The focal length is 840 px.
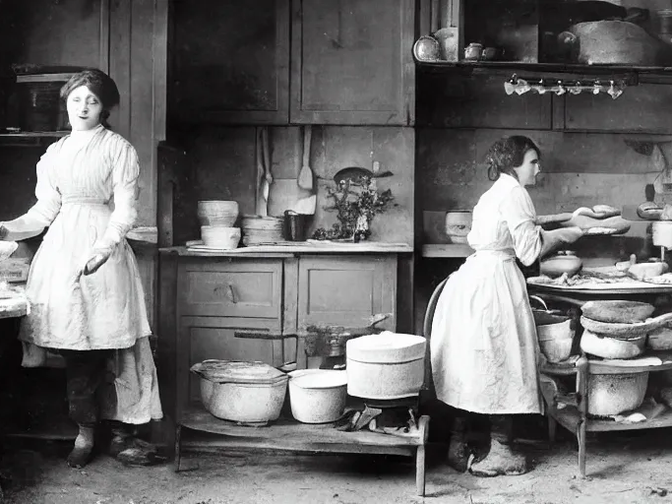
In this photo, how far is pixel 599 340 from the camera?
4.79 meters

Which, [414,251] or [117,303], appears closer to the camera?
[117,303]

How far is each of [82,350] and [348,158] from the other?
2.31 m

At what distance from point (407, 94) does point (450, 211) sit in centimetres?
87

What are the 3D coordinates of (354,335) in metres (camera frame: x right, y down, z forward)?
(0.11, 0.47, 4.77)

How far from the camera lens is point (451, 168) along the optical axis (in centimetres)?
593

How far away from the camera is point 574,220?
219 inches

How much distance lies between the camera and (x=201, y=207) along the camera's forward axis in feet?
18.5

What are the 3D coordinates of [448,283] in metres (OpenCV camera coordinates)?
(0.64, 0.18, 4.76)

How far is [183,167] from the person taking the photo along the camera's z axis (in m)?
5.73

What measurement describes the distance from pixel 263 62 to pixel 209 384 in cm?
234

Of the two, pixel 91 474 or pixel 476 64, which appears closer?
pixel 91 474

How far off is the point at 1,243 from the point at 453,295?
2.39 m

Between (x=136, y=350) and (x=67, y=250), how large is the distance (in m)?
0.68

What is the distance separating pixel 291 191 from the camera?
5.88 metres

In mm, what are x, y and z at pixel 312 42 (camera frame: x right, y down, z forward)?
(-159, -1410, 5669)

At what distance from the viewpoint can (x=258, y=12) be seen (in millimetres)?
5709

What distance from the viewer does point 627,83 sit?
555 centimetres

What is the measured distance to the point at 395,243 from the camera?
571 centimetres

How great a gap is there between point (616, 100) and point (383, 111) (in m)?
1.67
